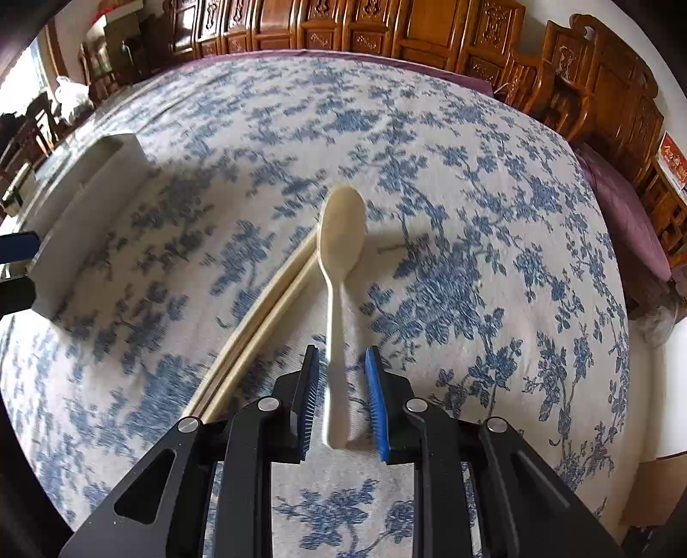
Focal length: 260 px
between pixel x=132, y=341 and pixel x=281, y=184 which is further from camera Pixel x=281, y=184.
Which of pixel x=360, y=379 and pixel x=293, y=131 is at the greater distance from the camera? Pixel x=293, y=131.
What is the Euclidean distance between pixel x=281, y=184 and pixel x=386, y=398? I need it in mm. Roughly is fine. 180 mm.
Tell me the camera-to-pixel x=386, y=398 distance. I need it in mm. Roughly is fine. 84 mm.
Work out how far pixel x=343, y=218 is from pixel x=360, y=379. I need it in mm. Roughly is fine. 95 mm.
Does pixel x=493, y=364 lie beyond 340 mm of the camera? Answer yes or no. No.
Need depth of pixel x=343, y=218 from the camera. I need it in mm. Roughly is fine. 157 mm.
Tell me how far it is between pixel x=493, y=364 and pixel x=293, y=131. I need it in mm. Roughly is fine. 276 mm.
